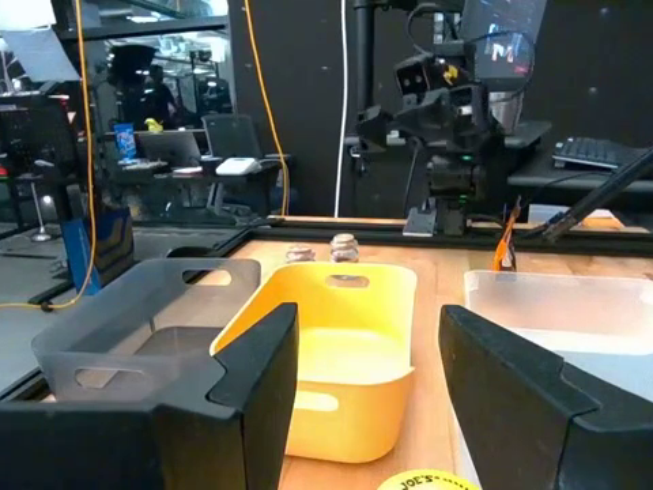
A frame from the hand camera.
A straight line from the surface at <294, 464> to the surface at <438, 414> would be 13 centimetres long.
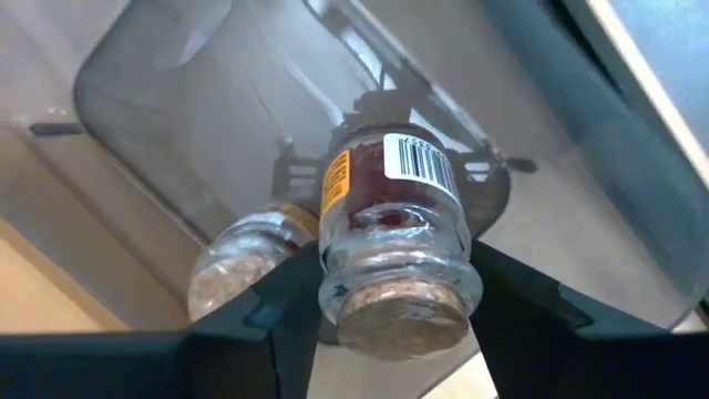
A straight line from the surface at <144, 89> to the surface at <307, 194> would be 9 centimetres long.
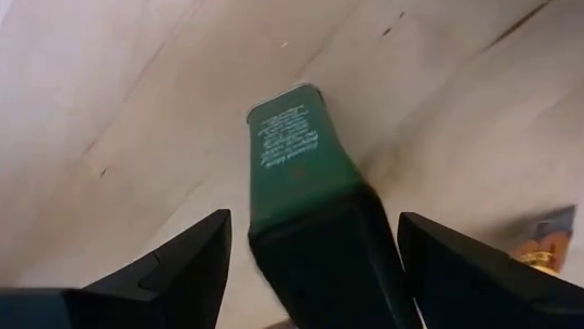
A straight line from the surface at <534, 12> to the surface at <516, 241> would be 12 centimetres long.
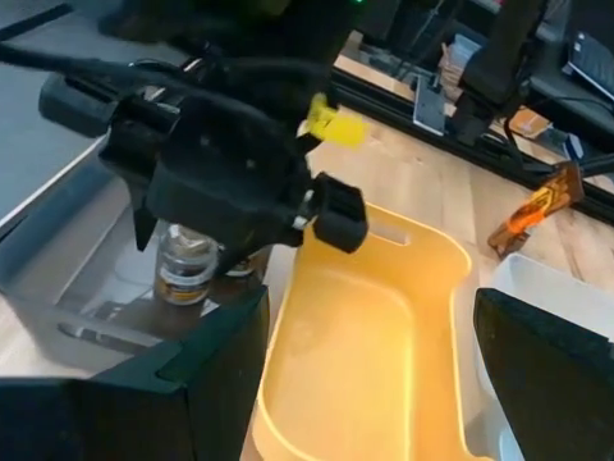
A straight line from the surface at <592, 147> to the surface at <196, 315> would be 90 centimetres long.
